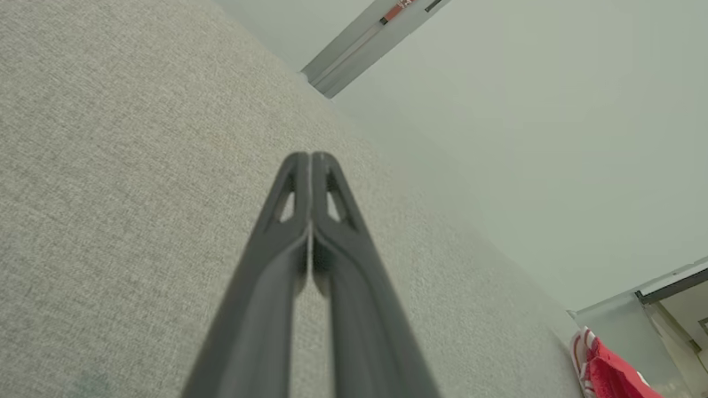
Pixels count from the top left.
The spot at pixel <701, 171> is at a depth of 37 inches.
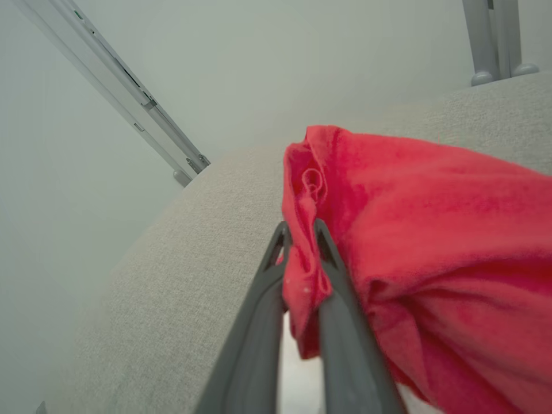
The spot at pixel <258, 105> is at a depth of 34 inches.
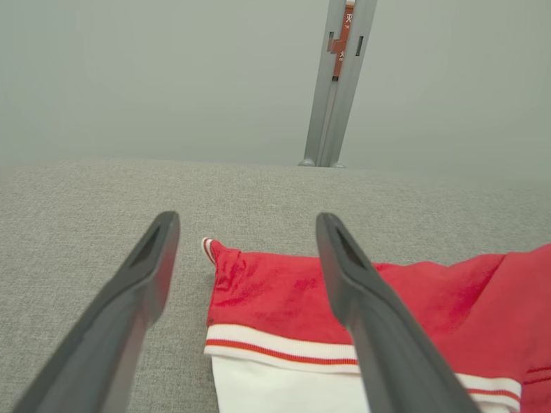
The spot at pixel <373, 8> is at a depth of 25 inches.
